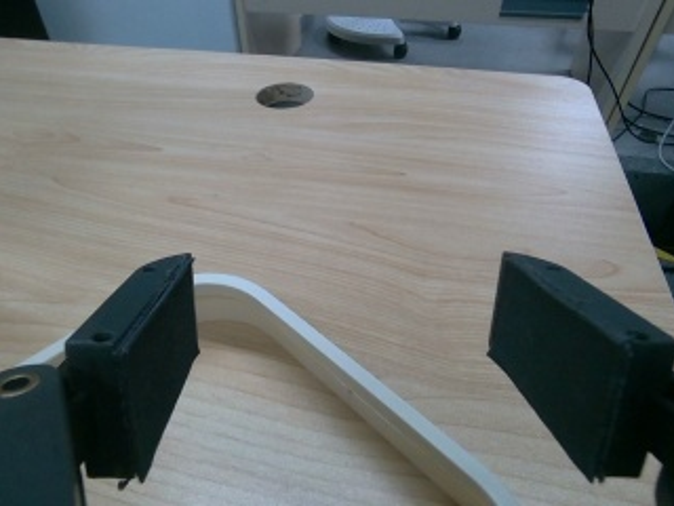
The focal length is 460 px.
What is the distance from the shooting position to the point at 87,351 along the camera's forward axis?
0.205 feet

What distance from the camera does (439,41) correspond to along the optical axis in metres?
2.010

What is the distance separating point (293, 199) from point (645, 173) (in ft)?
4.363

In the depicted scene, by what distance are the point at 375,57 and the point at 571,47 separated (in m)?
0.814

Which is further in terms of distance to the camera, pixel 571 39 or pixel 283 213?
pixel 571 39

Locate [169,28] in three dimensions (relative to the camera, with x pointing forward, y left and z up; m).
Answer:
(1.511, 0.570, 0.762)

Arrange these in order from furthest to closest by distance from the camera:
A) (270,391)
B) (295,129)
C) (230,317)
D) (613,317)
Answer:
1. (295,129)
2. (230,317)
3. (270,391)
4. (613,317)

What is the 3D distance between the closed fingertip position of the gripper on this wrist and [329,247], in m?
0.141

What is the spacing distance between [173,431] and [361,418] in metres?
0.074

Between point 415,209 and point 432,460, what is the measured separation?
0.510ft

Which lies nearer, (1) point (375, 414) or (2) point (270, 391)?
(1) point (375, 414)

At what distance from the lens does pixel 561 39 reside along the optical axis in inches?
79.27

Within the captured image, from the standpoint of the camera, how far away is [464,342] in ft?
0.684

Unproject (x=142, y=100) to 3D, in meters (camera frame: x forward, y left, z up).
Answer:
(0.387, 0.170, 0.133)

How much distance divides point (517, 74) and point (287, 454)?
38.0 centimetres

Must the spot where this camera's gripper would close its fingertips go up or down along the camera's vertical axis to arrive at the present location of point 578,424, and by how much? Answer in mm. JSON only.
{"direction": "down", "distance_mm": 22}

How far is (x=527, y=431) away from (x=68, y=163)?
0.327m

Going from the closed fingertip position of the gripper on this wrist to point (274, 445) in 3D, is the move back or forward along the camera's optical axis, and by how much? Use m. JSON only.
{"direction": "forward", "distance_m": 0.061}

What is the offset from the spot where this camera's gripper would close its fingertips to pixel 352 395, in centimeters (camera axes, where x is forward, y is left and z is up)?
(6.2, -0.5, -4.8)

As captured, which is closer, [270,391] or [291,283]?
[270,391]

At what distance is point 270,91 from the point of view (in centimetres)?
39.5

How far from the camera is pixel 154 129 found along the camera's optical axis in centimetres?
35.0

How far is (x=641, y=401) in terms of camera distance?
0.070 meters

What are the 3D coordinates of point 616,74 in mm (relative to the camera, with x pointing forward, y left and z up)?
(1324, -776, 497)

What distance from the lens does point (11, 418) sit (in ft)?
0.176

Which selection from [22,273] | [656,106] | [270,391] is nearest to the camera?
[270,391]

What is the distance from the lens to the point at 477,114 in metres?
0.362
